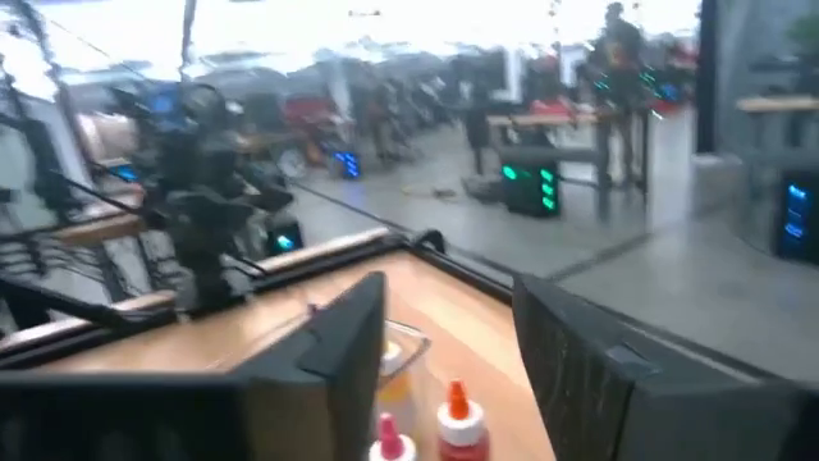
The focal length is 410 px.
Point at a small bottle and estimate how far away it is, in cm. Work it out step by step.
Location: (462, 428)
Edge pixels: (438, 422), (482, 420)
Size in pixels = √((482 − 438)² + (422 − 420)²) = 44 px
Actual size ≈ 2.8 cm
Distance from the camera = focal length × actual size ÷ size in pixels = 410 × 2.8 ÷ 44 = 26.1 cm
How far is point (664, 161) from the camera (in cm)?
448.8
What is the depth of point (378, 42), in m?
4.914
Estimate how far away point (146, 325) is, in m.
0.666
